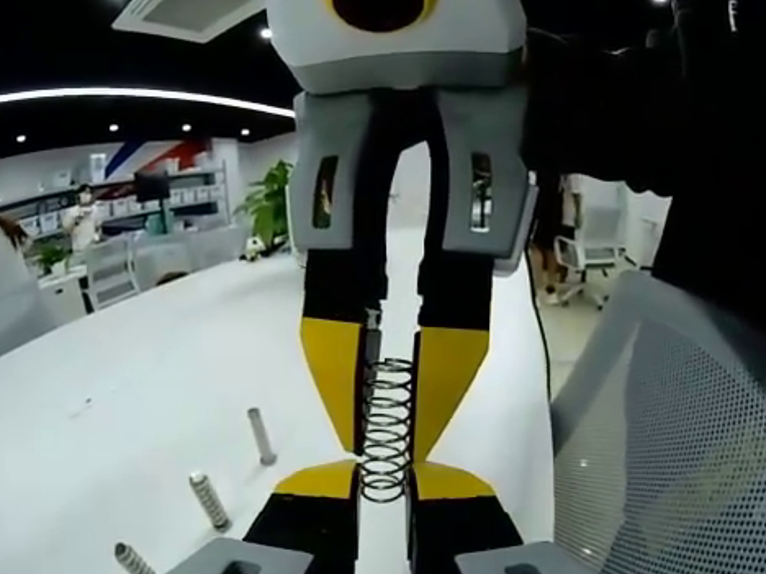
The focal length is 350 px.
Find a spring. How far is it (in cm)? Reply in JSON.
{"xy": [388, 381], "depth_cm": 11.2}
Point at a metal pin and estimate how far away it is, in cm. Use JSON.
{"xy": [203, 488], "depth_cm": 19.1}
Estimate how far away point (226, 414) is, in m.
0.356
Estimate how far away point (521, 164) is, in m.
0.099
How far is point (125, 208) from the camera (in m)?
3.977
